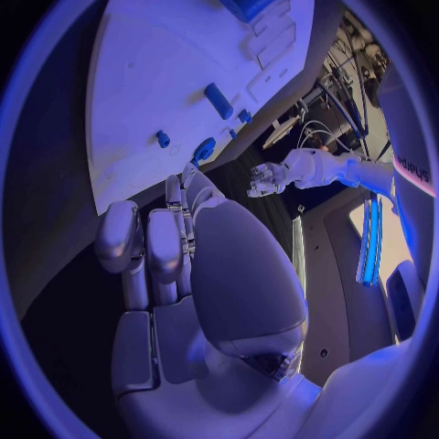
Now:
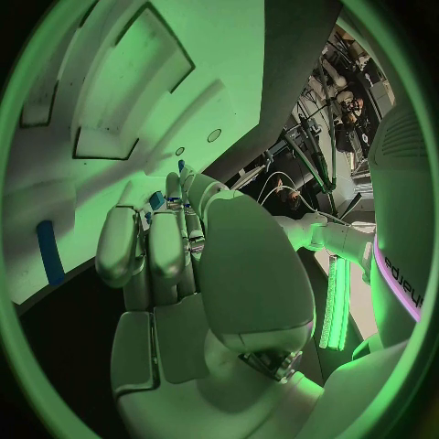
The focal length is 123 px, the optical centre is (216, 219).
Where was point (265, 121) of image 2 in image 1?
[307, 67]
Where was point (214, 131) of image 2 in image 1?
[283, 70]
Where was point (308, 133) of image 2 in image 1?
[341, 84]
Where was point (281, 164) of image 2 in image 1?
[316, 113]
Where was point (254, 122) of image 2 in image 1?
[300, 67]
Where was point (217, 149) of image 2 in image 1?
[279, 85]
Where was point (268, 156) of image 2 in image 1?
[302, 106]
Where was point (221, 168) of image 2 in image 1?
[273, 106]
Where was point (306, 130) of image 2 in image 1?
[339, 79]
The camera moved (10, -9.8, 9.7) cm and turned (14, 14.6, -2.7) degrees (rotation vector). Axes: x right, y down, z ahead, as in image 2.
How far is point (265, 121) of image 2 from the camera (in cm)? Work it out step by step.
Match in image 1: (307, 67)
Lens distortion: too large to triangulate
Depth by eye ~ 23.6 cm
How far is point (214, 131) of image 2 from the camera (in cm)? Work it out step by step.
Match in image 1: (283, 70)
Lens distortion: too large to triangulate
Depth by eye ~ 14.8 cm
